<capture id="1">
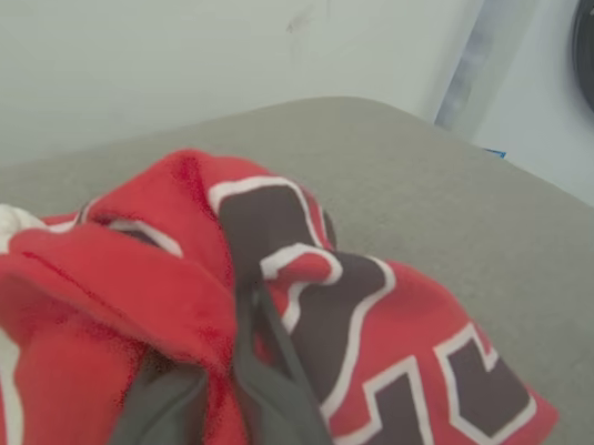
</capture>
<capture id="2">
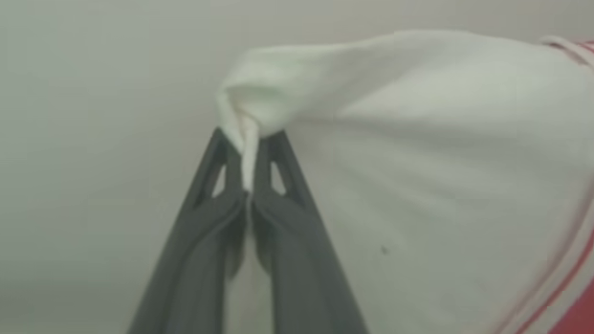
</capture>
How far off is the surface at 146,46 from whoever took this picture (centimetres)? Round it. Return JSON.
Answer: {"answer_cm": 30}
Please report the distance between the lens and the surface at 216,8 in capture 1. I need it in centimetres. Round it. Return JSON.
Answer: {"answer_cm": 62}
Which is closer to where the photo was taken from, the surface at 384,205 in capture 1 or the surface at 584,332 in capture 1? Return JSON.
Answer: {"answer": "surface at 584,332 in capture 1"}
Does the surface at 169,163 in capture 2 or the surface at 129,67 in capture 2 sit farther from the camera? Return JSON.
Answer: {"answer": "surface at 169,163 in capture 2"}
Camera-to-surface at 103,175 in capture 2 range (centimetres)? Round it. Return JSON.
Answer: {"answer_cm": 35}
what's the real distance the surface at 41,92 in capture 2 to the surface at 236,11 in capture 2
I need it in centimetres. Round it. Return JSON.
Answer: {"answer_cm": 15}
